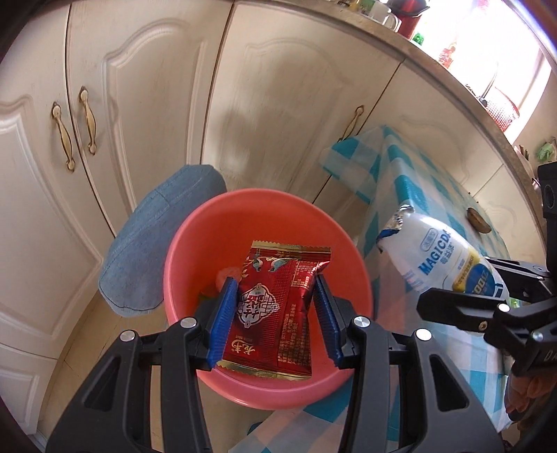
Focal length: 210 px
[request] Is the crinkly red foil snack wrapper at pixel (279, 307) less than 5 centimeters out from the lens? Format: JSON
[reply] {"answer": false}
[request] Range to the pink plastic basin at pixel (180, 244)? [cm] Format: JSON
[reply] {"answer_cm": 17.8}
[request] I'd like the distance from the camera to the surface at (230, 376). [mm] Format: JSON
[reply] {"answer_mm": 126}
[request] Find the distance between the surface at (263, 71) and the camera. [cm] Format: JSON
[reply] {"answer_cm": 43.3}
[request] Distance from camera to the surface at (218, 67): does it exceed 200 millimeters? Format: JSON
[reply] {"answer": true}
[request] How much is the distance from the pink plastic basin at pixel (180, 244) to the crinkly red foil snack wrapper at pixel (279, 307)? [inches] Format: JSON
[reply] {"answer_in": 4.6}
